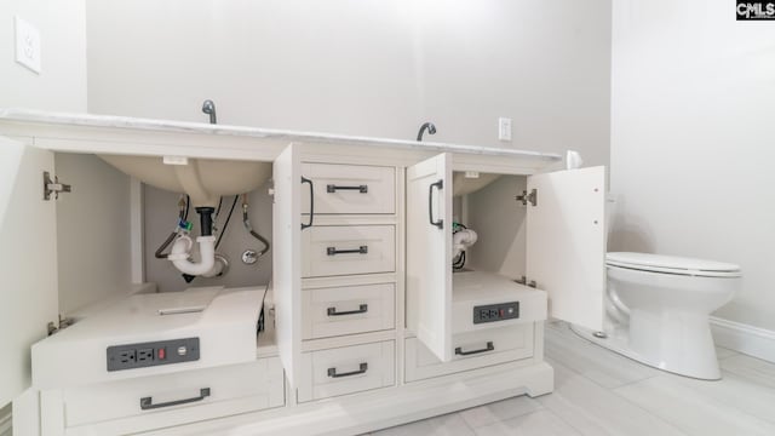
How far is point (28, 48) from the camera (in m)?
0.840
